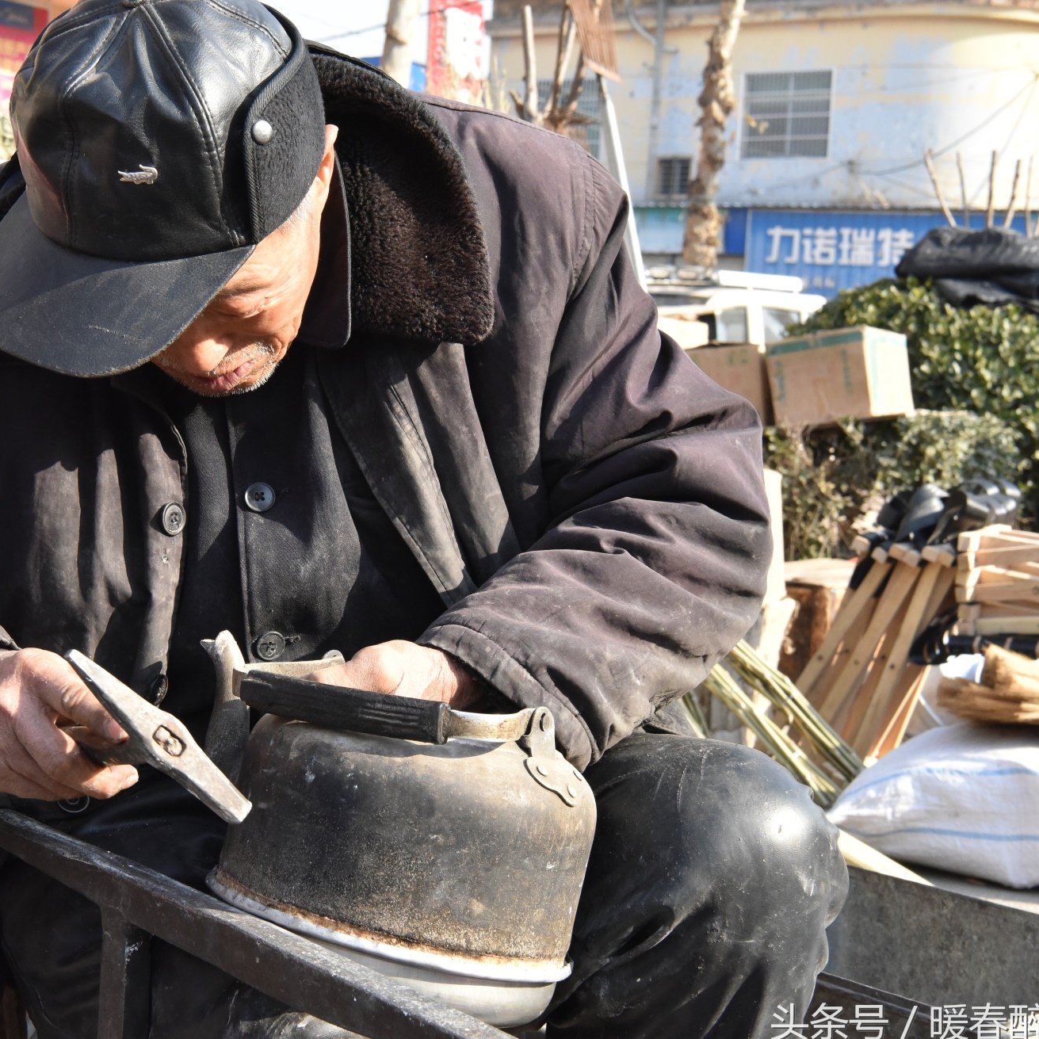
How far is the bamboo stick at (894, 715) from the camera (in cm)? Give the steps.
Edge pixels: (922, 666), (876, 755)
Real size ≈ 28.5 cm
Size in pixels = √((922 − 876)² + (755 − 666)²) = 100 px
Focal length ≈ 1400 px
Distance = focal length × real size / size in pixels = 1400 × 28.5 / 100 = 399.0 cm
